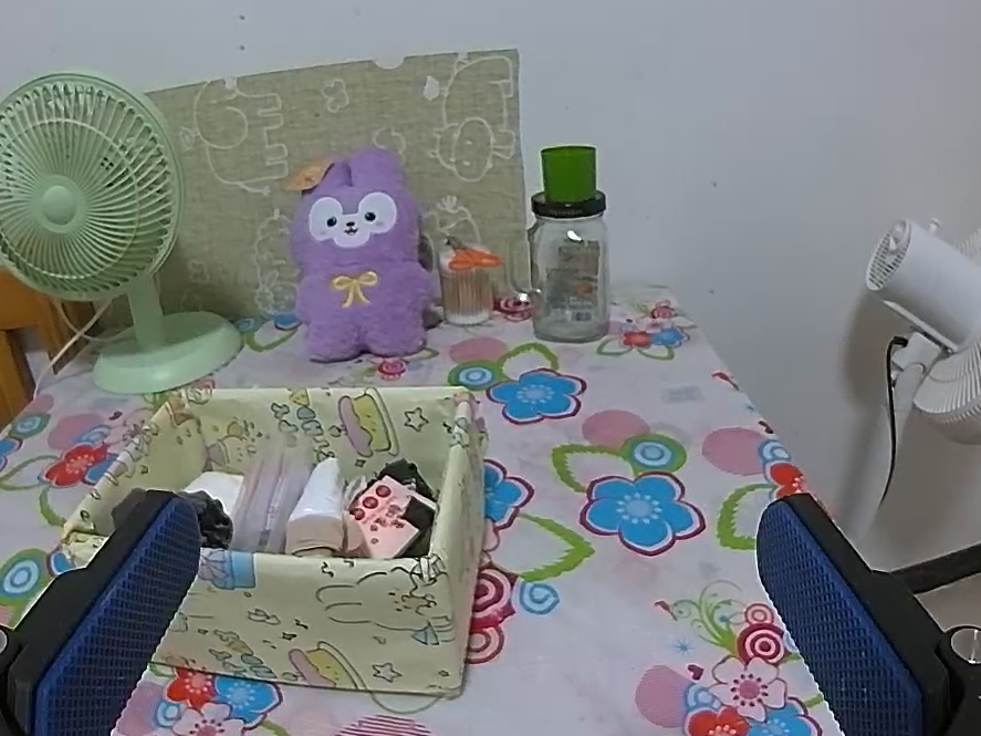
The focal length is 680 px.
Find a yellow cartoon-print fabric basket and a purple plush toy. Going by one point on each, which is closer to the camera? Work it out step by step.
Yellow cartoon-print fabric basket: pixel (263, 618), depth ≈ 27.7 cm
Purple plush toy: pixel (368, 288), depth ≈ 64.5 cm
Depths: 27.7 < 64.5
Answer: yellow cartoon-print fabric basket
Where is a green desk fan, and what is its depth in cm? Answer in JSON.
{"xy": [73, 157], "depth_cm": 49.4}
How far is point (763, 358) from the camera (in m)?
0.837
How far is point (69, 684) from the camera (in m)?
0.064
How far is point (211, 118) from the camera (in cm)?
70.7
